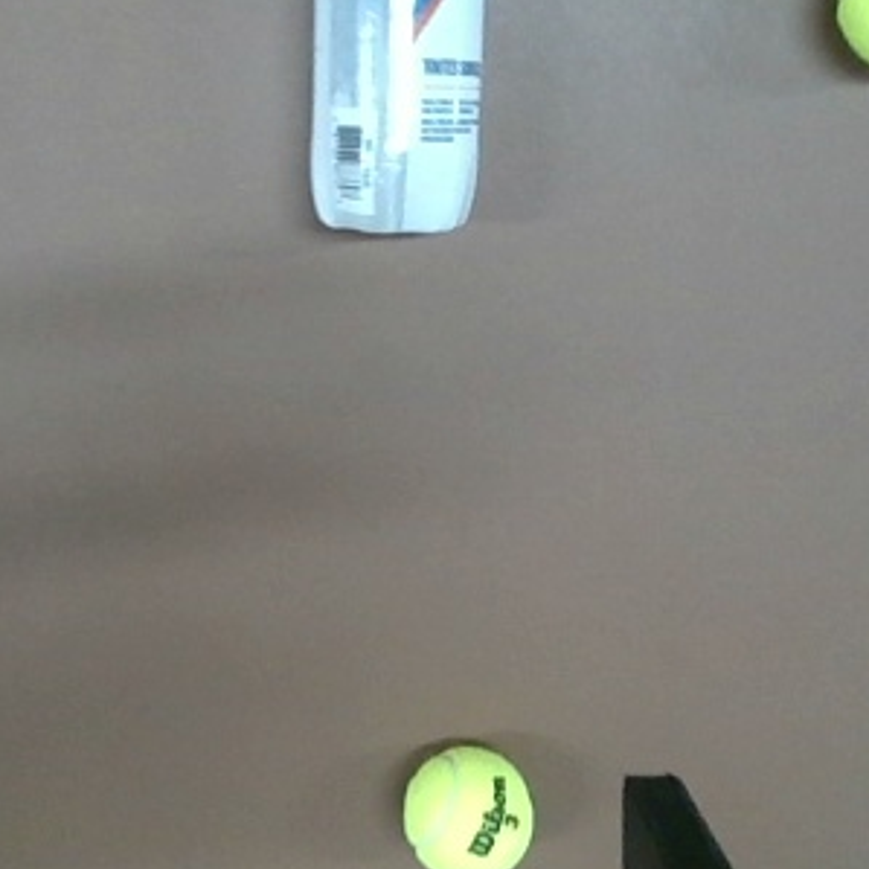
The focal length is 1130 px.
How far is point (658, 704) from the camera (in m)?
0.617
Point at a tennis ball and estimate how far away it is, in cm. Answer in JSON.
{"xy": [469, 812], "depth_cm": 57.8}
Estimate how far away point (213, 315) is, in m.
0.566
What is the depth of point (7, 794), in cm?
63.5
